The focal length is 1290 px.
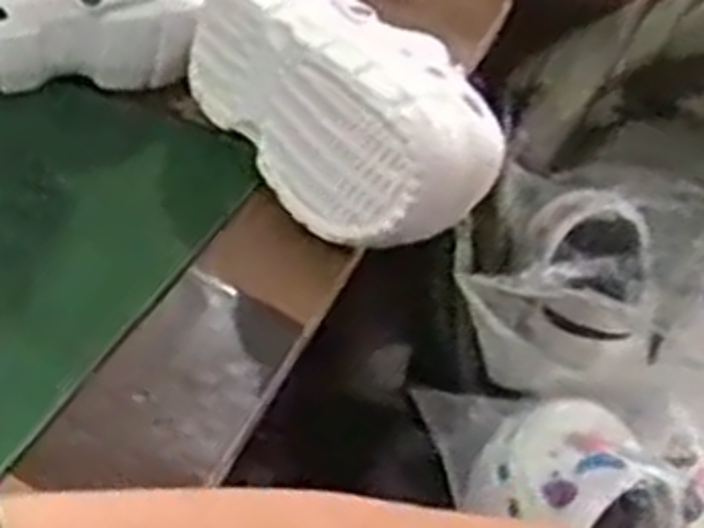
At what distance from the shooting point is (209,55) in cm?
86.1

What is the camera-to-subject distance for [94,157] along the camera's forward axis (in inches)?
32.70

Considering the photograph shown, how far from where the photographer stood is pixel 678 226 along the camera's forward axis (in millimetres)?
1140

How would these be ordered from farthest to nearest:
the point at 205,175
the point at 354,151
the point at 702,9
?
the point at 702,9, the point at 205,175, the point at 354,151

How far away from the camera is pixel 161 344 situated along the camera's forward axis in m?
0.71

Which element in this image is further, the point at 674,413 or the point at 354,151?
the point at 674,413

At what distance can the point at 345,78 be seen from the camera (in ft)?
2.45

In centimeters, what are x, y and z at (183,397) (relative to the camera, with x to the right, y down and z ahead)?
(-9.0, 7.1, 68.9)

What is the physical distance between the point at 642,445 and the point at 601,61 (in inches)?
20.83

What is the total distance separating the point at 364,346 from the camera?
1.25m

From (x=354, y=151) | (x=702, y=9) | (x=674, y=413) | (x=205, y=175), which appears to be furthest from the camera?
(x=702, y=9)

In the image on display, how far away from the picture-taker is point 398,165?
724 mm

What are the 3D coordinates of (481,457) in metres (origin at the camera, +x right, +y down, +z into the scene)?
(0.093, 0.144, 0.985)

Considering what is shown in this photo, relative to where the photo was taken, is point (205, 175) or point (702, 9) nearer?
point (205, 175)

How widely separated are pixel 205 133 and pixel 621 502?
363 millimetres

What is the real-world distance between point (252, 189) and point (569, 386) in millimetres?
338

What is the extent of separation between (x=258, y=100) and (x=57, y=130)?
0.14 meters

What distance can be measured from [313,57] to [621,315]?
1.280 ft

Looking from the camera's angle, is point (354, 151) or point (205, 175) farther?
point (205, 175)

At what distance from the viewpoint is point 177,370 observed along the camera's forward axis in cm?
69.9

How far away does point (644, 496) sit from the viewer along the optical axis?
2.906 feet

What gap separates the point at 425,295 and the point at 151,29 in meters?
0.44

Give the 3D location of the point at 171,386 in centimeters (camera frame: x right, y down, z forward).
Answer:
(-9.7, 6.6, 69.0)
